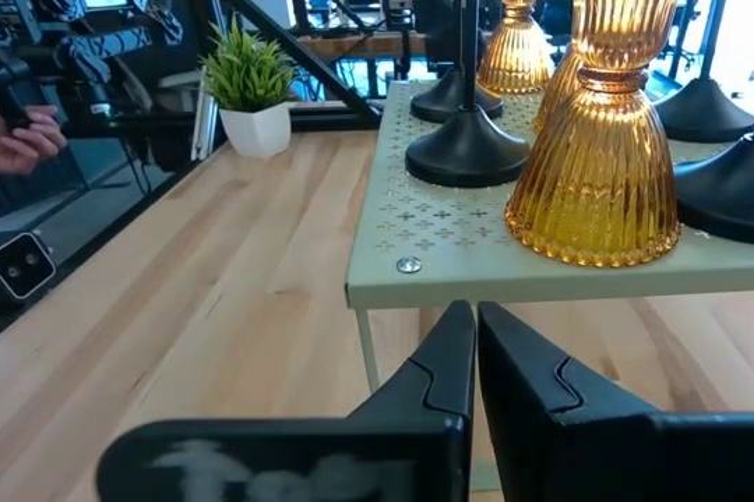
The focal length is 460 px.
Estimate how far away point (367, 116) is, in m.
0.727
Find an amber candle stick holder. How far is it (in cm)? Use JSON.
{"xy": [515, 74], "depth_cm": 37.4}
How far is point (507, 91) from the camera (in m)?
0.374
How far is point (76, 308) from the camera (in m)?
0.366
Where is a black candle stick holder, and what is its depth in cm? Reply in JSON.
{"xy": [468, 155], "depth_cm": 22.4}
